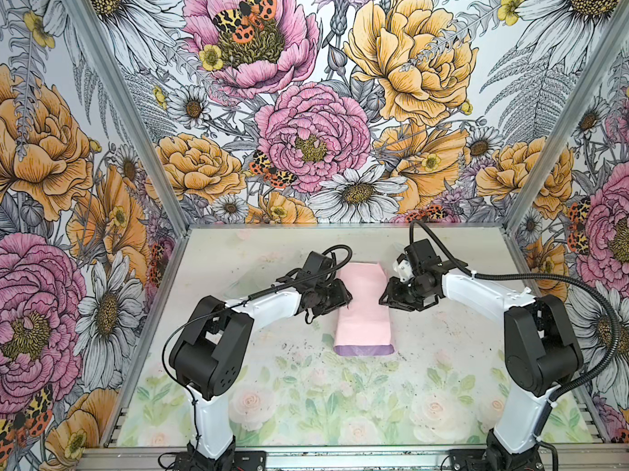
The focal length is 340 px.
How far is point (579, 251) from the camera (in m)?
0.95
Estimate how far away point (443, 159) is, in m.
1.08
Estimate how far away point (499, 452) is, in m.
0.66
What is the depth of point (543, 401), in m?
0.55
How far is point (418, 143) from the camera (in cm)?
104.9
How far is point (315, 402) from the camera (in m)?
0.85
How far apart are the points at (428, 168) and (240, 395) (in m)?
0.87
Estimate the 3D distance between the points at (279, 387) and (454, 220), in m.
0.86
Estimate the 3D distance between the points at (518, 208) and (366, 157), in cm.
57.8
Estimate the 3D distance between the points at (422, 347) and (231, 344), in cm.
60.0
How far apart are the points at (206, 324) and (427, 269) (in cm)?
45.6
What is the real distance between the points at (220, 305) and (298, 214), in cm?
74.9
